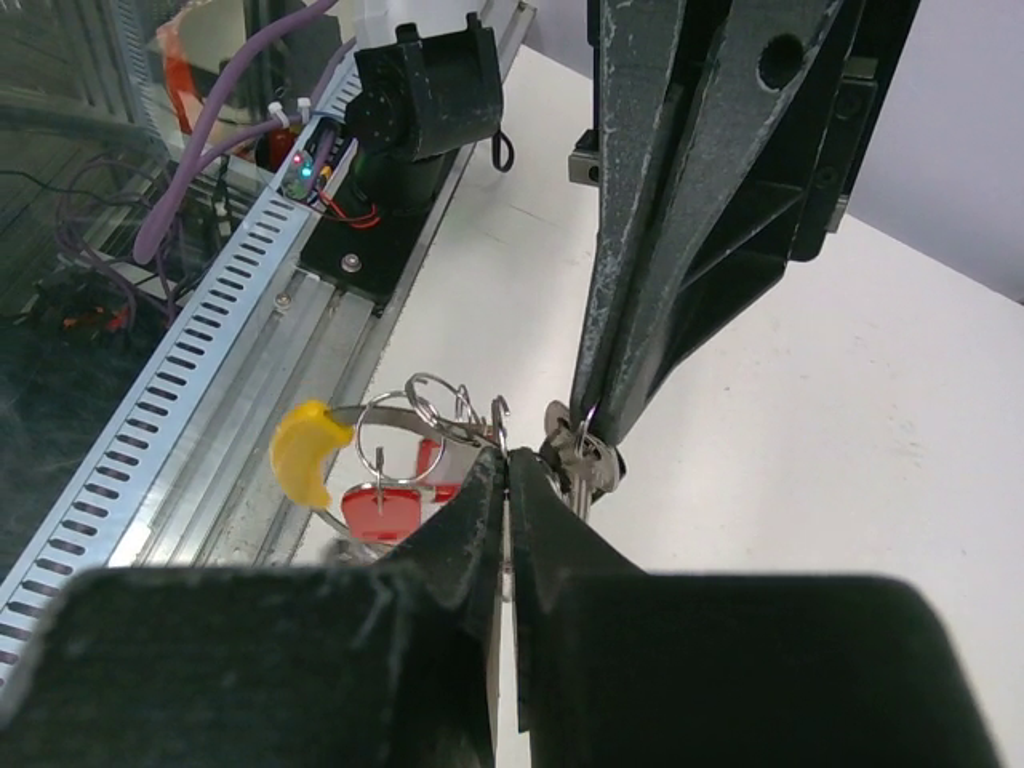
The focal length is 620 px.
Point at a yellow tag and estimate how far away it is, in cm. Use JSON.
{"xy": [308, 436], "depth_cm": 15.9}
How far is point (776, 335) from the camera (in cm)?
56.9
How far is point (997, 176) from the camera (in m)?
0.667
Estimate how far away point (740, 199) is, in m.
0.151
